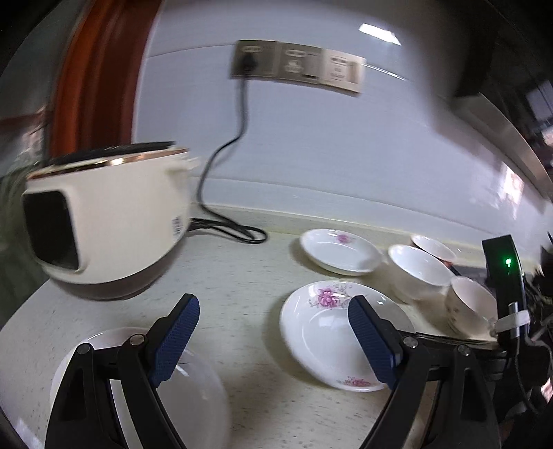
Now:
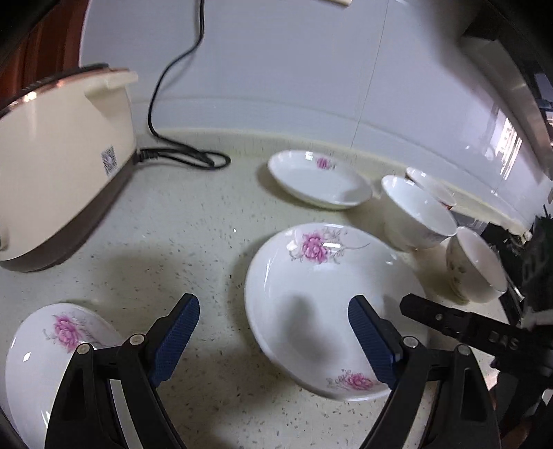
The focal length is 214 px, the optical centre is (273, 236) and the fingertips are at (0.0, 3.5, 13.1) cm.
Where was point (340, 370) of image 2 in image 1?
[347, 377]
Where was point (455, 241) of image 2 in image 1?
[451, 289]
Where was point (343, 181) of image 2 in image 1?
[360, 253]
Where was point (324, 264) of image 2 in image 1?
[334, 309]
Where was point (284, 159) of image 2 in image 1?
[313, 236]
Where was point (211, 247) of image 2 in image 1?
[252, 302]
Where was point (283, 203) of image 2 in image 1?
[311, 272]
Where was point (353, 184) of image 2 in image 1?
[368, 255]
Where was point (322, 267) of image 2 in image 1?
[333, 312]
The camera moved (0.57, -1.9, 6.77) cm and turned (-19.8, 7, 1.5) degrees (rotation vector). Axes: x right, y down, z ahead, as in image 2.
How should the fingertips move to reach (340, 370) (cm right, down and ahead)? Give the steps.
In image 1: (347, 377)
Lens distortion: too large to triangulate
Depth ≈ 12.0 cm
Right of the camera ≈ 4.6 cm
Down from the camera ≈ 9.2 cm
Offset = (right, down, depth) - fingertips = (4.6, 9.2, 12.0) - (0.0, 3.5, 13.1) = (4.6, 5.7, -1.1) cm
Between the fingers? no
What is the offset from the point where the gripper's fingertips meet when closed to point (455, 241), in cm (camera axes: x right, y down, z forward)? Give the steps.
In image 1: (451, 289)
Lens distortion: significant, but it mostly cancels in the depth
With the camera's turn undone = (451, 289) rotated by (19.8, -7, -1.5) degrees = (408, 209)
Shift in x = 408 - 455 = -47 px
Pixels from centre = 408 - 273 = 135 px
Depth = (focal length * move right - pixels from centre * move ahead) / shift = (214 * 0.57 - 135 * 6.77) / (-47) = (121.98 - 913.95) / (-47) = -791.97 / (-47) = 16.9 cm
Right of the camera ≈ 19.8 cm
Down from the camera ≈ 0.5 cm
Offset = (right, down, depth) - fingertips = (19.8, 0.5, 16.9) - (0.0, 3.5, 13.1) = (19.8, -3.0, 3.8) cm
Between the fingers? no
